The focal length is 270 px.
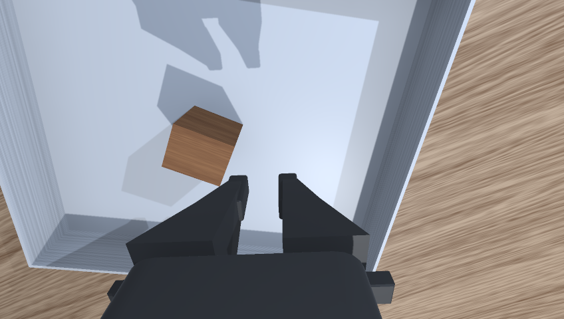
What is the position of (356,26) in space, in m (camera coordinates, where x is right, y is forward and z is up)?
(0.056, 0.201, 0.100)

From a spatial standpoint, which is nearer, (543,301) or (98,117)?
(98,117)

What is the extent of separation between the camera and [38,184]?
0.23 m

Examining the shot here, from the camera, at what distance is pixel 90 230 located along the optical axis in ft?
0.90

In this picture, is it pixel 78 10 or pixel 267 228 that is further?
pixel 267 228

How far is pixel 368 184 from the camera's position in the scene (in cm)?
25.9

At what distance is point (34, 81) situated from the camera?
8.39 inches

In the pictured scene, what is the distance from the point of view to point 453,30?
0.17m

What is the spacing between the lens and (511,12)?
20.2cm

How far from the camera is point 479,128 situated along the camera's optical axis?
0.24 m

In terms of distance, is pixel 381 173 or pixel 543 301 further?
pixel 543 301

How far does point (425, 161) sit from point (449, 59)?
0.362 feet

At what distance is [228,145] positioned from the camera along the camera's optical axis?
0.18 m

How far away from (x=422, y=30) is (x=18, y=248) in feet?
1.44

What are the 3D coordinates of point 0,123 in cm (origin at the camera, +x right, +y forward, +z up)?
(-20.0, 19.1, 2.5)

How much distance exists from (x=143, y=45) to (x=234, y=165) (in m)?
0.12

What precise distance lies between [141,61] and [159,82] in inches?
0.75
